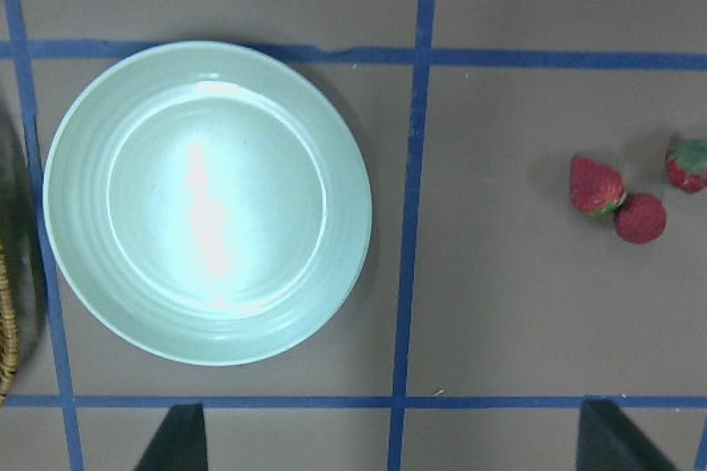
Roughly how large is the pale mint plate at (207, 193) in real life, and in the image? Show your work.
Physical span ≈ 19.5 cm
Opposite edges: (44, 203), (370, 203)
Span in pixels = 370 - 44 = 326 px
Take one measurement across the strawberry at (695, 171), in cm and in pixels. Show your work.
Physical span ≈ 3.1 cm
Opposite edges: (695, 139), (695, 191)
Span in pixels = 191 - 139 = 52 px
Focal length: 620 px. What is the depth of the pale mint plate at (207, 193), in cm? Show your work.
Distance from the camera = focal length * physical span / span in pixels = 620 * 19.5 / 326 = 37.1 cm
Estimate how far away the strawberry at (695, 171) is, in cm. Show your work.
Distance from the camera = focal length * physical span / span in pixels = 620 * 3.1 / 52 = 37.0 cm
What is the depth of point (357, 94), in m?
0.378
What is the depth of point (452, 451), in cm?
47.1
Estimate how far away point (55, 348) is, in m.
0.431
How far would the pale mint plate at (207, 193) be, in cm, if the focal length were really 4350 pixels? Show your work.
Distance from the camera = focal length * physical span / span in pixels = 4350 * 19.5 / 326 = 260.2 cm
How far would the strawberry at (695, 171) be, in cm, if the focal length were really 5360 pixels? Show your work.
Distance from the camera = focal length * physical span / span in pixels = 5360 * 3.1 / 52 = 319.5 cm
